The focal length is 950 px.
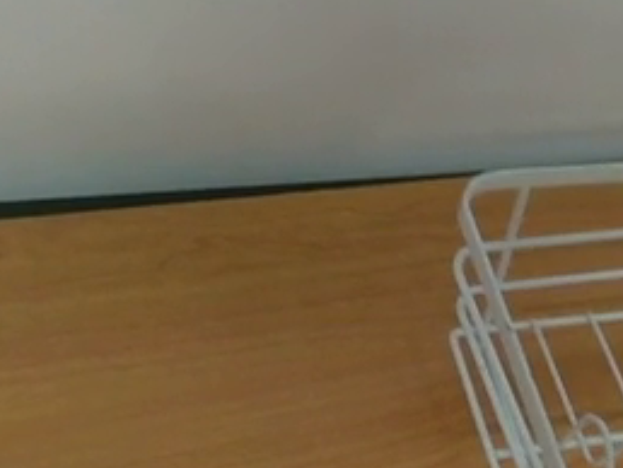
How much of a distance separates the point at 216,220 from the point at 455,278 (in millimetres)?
129

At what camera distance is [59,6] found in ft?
1.385

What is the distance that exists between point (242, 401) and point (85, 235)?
124mm

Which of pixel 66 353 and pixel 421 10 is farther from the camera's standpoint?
pixel 421 10

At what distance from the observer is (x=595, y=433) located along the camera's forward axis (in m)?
0.451

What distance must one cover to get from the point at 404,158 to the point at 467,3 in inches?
4.58

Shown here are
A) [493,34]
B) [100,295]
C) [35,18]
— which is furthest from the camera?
[493,34]

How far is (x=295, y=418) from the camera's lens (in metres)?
0.438

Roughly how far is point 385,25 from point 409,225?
111mm

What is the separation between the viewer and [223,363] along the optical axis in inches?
17.80

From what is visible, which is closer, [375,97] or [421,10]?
[421,10]

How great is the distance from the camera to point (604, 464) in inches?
17.27

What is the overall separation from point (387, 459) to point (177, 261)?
145mm

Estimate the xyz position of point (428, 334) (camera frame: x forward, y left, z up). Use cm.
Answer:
(47.6, -5.8, -4.9)

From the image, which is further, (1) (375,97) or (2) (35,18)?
(1) (375,97)

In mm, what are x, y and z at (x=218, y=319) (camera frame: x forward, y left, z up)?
(467, 45, -41)

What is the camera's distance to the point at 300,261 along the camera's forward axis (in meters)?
0.495

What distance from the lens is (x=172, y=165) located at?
0.524 m

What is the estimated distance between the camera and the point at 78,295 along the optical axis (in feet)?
1.528

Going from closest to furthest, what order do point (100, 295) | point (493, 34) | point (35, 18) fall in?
1. point (35, 18)
2. point (100, 295)
3. point (493, 34)

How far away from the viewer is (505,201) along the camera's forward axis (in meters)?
0.541

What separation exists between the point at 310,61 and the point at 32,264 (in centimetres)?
17.4

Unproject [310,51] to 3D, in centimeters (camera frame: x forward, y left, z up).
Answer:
(48.1, 0.1, 9.4)
